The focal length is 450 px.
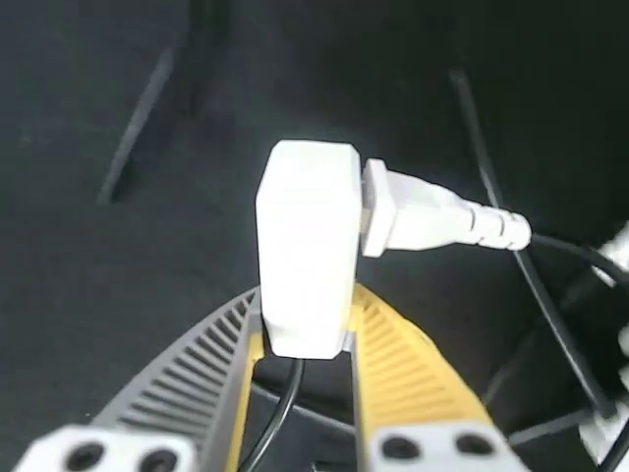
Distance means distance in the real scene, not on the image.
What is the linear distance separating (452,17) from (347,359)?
0.13 m

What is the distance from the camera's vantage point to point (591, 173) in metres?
0.15

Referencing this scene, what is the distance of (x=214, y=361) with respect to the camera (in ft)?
0.31

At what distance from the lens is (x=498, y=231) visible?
11.3 cm

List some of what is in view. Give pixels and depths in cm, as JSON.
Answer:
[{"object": "white plug", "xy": [432, 220], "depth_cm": 10.5}, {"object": "white outlet socket", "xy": [306, 237], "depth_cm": 9.7}, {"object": "black cloth", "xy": [98, 296], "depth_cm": 17.9}]

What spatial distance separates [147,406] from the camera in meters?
0.08

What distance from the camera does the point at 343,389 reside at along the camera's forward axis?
0.595 feet

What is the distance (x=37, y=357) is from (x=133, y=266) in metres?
0.06

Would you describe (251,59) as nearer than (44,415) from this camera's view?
Yes

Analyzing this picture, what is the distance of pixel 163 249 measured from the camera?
0.561ft

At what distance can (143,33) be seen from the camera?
5.88 inches

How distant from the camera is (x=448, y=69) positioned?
144 millimetres

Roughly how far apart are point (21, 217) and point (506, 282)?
184 mm

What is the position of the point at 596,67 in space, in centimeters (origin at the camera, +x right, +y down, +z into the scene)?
(9.2, -5.1, 14.1)

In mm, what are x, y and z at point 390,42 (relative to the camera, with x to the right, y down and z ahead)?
(28, -60, 144)

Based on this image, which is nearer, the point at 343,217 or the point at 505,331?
the point at 343,217

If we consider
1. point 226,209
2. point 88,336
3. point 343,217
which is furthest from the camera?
point 88,336
